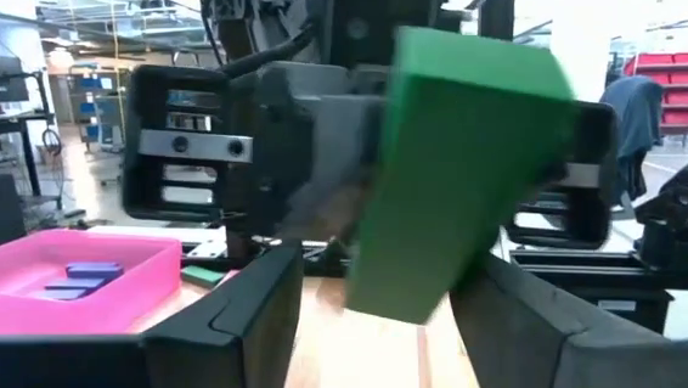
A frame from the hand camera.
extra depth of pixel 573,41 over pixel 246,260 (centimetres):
292.8
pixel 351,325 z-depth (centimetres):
46.5
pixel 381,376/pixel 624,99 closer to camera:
pixel 381,376
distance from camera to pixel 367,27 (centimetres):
16.6
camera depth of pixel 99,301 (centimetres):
41.9
